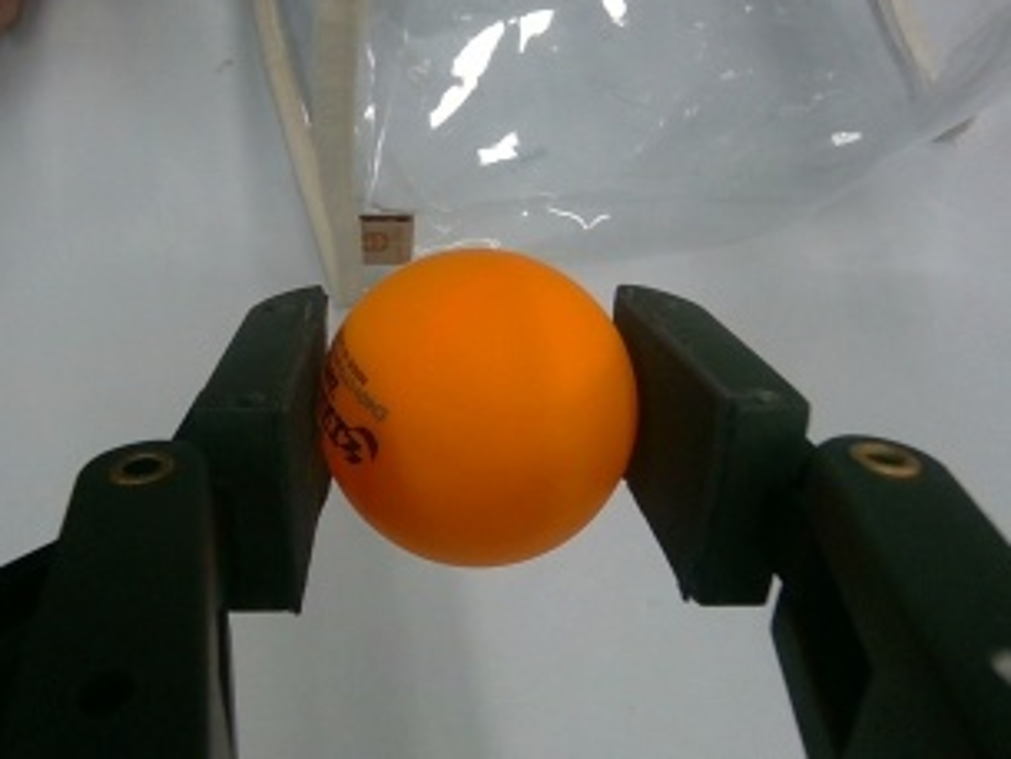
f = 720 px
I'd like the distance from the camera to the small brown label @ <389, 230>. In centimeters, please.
23.5 cm
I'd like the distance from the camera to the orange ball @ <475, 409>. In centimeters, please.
8.6 cm
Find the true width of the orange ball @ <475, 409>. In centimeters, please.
4.0 cm
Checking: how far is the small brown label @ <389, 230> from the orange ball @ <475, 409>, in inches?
6.2 in
